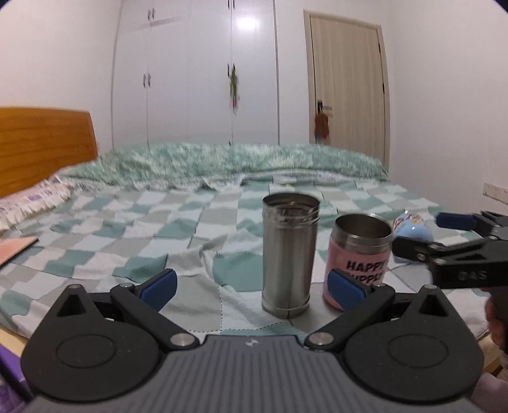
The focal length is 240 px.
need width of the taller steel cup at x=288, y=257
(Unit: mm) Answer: 58 millimeters
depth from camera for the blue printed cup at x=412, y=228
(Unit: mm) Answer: 353 millimeters
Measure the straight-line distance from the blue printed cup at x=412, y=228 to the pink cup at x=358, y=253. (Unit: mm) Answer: 201 millimeters
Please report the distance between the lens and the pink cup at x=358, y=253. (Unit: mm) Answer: 241 millimeters
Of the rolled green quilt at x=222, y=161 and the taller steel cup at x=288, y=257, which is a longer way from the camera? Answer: the rolled green quilt
